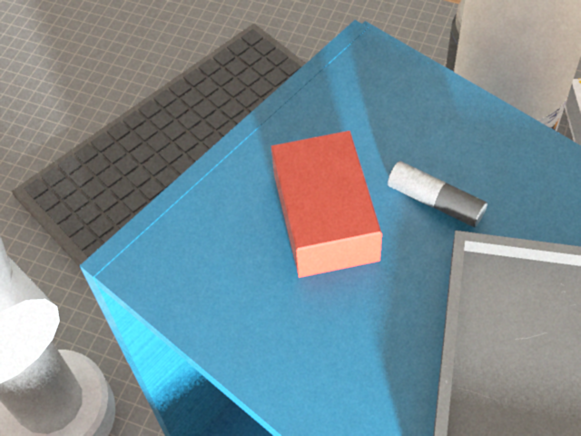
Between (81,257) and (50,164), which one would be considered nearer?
(81,257)

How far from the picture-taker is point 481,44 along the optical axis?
0.620m

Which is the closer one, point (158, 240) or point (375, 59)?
point (158, 240)

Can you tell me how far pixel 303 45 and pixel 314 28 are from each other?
27 mm

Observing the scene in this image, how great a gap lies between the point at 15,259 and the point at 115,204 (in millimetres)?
101

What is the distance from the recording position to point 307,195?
438mm

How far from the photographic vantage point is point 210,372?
0.420m

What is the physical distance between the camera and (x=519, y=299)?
42.9 centimetres

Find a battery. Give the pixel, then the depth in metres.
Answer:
(437, 193), 0.452 metres

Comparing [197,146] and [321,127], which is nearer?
[321,127]

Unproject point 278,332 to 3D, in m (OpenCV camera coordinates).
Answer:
(-0.006, 0.055, 0.429)

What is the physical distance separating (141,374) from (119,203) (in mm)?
284

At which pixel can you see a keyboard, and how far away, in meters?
(153, 143), 0.847 meters

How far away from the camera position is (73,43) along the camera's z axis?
37.22 inches

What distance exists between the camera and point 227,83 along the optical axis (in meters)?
0.887

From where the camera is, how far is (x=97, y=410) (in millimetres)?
688

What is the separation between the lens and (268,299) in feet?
1.442

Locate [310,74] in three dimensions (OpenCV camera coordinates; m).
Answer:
(0.012, -0.083, 0.516)

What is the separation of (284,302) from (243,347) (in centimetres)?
3.1
